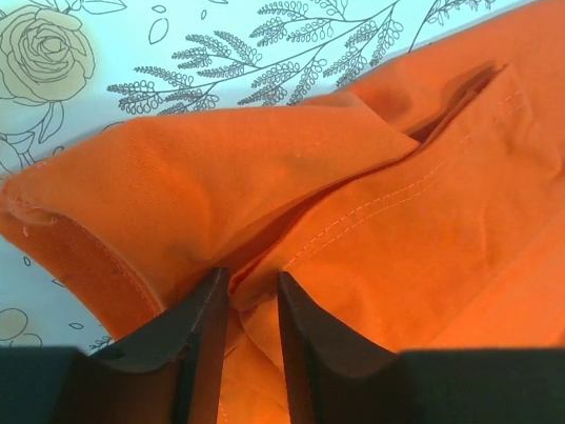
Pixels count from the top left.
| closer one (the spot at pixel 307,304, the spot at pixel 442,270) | The spot at pixel 307,304 |
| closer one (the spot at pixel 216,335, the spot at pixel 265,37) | The spot at pixel 216,335 |
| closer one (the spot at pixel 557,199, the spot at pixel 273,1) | The spot at pixel 273,1 |
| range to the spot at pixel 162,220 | 119 millimeters |
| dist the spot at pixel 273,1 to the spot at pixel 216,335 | 109 millimeters |
